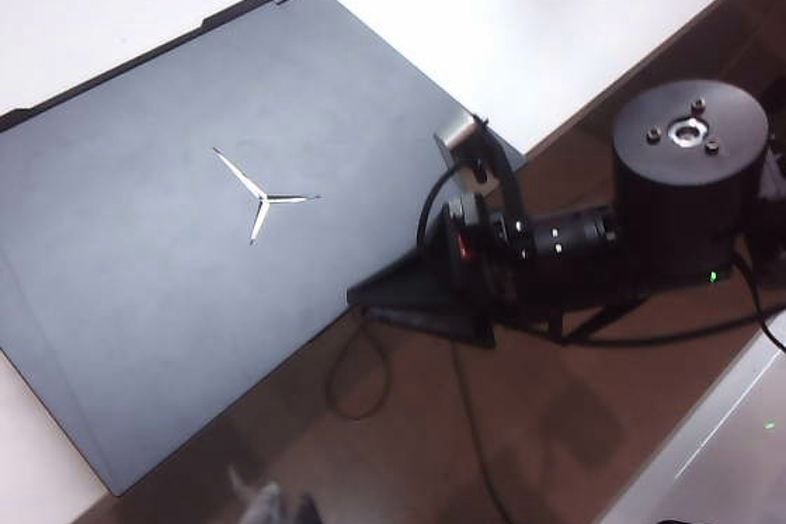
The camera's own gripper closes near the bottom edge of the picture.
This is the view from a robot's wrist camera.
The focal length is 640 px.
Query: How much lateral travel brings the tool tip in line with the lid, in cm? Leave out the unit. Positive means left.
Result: +10.8
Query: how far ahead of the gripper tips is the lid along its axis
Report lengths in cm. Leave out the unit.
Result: 29.6
